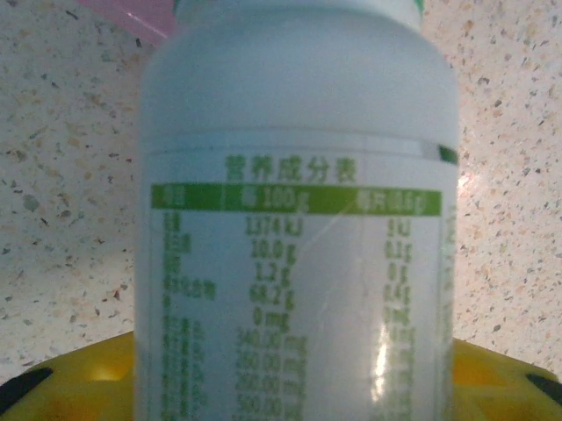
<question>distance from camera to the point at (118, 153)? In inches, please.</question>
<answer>4.1 in</answer>
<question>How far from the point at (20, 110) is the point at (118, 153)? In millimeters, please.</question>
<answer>28 mm</answer>
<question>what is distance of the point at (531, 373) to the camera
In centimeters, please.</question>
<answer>6.1 cm</answer>
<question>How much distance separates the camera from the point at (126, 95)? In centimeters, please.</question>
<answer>10.0 cm</answer>
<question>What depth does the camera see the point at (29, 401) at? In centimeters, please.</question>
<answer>5.4 cm</answer>
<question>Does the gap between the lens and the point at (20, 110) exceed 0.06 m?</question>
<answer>yes</answer>
